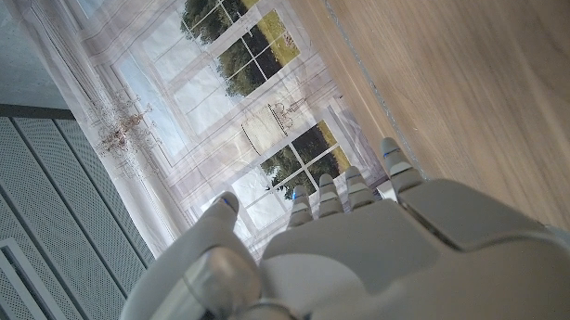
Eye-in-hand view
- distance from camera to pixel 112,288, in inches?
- 45.3 in.
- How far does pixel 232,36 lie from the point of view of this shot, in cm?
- 65.1 cm.
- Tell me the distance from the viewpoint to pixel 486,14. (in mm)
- 136 mm.
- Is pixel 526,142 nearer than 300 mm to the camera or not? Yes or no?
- Yes.
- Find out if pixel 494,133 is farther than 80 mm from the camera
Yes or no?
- Yes.
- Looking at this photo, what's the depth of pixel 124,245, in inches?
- 52.0 in.
